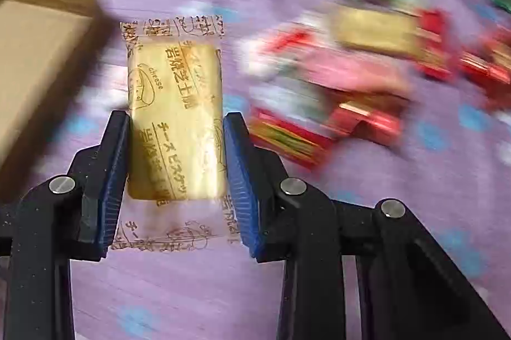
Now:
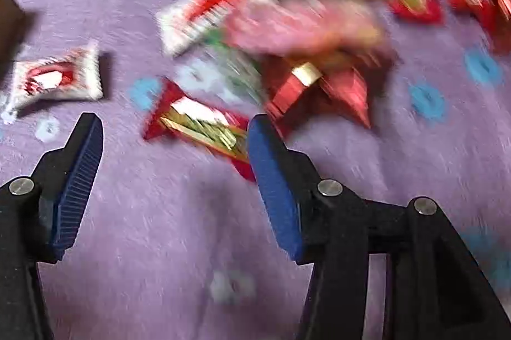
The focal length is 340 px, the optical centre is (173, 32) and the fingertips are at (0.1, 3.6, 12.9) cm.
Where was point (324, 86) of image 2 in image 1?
[366, 118]
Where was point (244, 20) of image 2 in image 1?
[311, 60]
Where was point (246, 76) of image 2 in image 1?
[312, 103]
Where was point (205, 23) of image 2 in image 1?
[282, 57]
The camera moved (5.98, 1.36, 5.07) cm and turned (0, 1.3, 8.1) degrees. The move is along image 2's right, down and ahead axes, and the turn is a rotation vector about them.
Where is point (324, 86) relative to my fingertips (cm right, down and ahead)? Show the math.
Same point in image 1: (366, 118)
Lens distortion: too large to triangulate
Depth ≈ 14.0 cm
Right of the camera ≈ 6.7 cm
Down from the camera ≈ 2.4 cm
From the fingertips = (right, down, depth) - fingertips = (6.7, 2.4, 14.0) - (0.1, 3.6, 12.9) = (6.6, -1.2, 1.1) cm
If I closed now, would that point be between the fingertips? no
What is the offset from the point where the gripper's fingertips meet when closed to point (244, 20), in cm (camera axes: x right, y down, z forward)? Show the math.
Same point in image 1: (311, 60)
Lens distortion: too large to triangulate
Depth ≈ 17.7 cm
Right of the camera = (x - centre x) × depth / focal length = (244 - 173) × 17.7 / 340 = 3.7 cm
Down from the camera = (y - centre y) × depth / focal length = (20 - 32) × 17.7 / 340 = -0.6 cm
From the fingertips = (right, down, depth) - fingertips = (3.7, -0.6, 17.7) - (0.1, 3.6, 12.9) = (3.6, -4.2, 4.8) cm
If I closed now, would that point be between the fingertips? no
